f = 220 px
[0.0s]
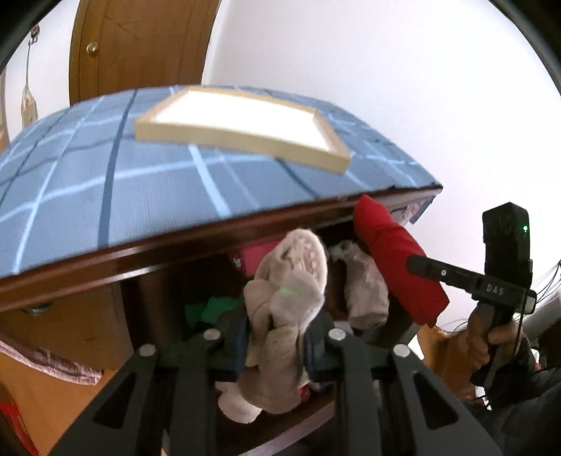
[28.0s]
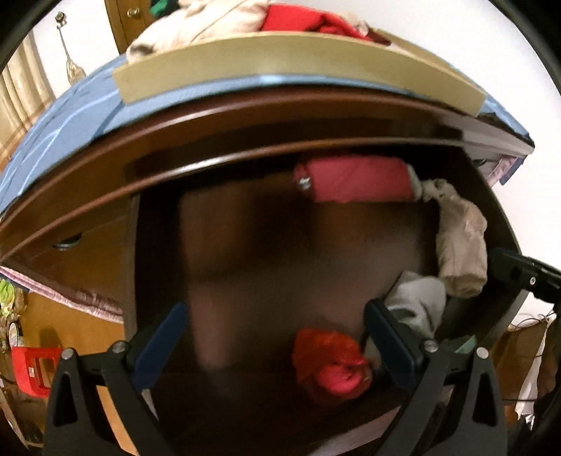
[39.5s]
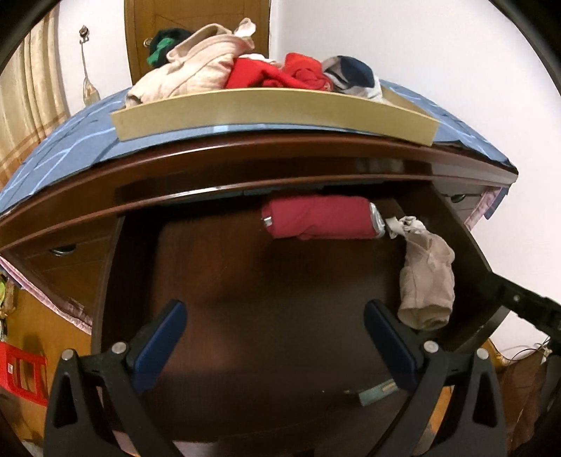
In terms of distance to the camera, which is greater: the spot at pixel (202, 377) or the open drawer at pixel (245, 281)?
open drawer at pixel (245, 281)

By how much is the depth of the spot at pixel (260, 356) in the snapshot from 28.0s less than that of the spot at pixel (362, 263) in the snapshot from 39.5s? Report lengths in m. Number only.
0.081

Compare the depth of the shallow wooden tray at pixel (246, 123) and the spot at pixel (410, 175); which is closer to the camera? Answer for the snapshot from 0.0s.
shallow wooden tray at pixel (246, 123)

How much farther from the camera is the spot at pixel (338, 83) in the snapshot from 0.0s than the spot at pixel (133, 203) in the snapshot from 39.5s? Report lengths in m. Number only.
0.528

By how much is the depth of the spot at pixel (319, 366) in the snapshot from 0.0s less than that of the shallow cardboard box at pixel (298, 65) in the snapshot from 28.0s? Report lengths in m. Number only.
0.034

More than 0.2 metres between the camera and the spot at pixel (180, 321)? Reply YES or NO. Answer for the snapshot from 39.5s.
NO.

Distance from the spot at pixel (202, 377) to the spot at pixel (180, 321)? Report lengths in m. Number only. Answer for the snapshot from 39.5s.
0.115

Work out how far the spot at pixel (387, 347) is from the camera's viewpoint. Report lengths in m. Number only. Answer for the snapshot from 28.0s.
0.076

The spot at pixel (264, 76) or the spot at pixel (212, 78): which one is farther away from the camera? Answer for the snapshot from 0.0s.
spot at pixel (212, 78)

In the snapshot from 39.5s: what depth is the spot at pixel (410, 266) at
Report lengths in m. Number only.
0.222

